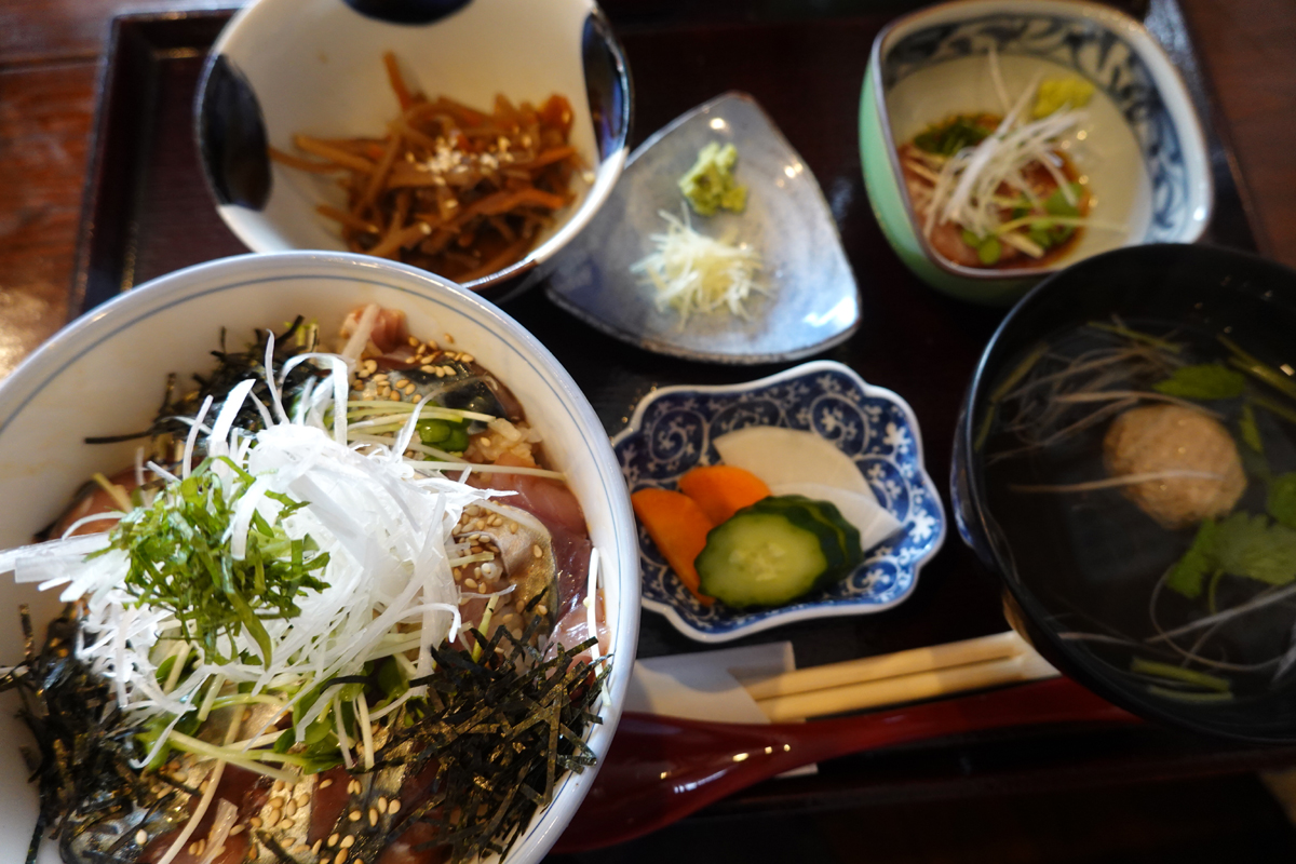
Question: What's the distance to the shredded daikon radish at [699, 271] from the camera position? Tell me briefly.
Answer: I'd estimate 28.2 centimeters.

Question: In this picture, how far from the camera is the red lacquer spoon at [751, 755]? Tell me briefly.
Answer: 22.1 centimeters from the camera.

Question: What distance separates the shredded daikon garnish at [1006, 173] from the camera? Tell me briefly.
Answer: That's 30.0 centimeters.

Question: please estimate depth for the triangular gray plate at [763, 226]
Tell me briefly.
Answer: I'd estimate 29.9 centimeters.

